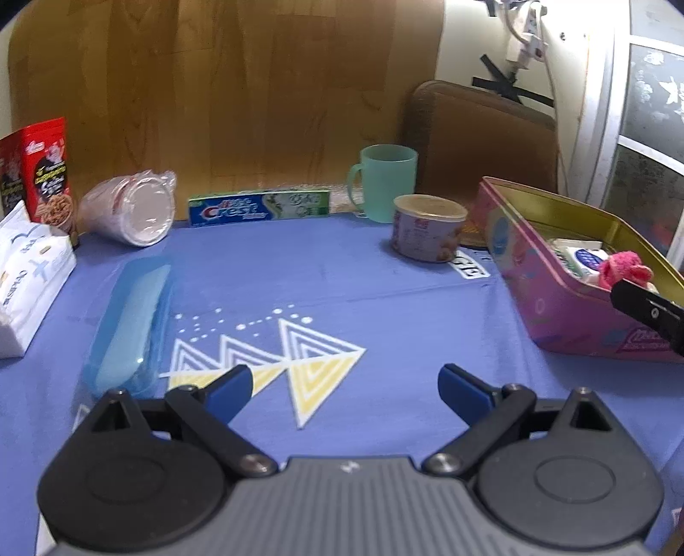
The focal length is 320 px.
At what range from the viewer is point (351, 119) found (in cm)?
44.7

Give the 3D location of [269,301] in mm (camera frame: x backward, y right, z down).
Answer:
(-262, -67, 7)

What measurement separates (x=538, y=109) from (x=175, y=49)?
25.98 inches

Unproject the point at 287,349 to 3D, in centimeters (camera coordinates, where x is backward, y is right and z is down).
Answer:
(-21.8, -4.3, 3.9)

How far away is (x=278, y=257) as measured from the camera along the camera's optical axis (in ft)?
1.078

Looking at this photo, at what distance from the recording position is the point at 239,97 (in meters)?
0.385

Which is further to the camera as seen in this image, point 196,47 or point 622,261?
point 196,47

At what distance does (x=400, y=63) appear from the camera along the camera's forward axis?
0.402 meters

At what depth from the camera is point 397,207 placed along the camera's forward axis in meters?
0.341

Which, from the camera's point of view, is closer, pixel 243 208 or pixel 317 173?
pixel 243 208

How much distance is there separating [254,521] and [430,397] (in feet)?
0.544

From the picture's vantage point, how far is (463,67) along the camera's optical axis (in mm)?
424

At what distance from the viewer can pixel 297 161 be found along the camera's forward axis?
0.468 metres

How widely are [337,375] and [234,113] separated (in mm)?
409

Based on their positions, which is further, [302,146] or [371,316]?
[302,146]

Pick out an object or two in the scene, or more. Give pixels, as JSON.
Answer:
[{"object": "tissue pack", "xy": [30, 278]}]

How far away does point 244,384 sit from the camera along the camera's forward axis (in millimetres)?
124

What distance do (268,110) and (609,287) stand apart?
0.496 metres
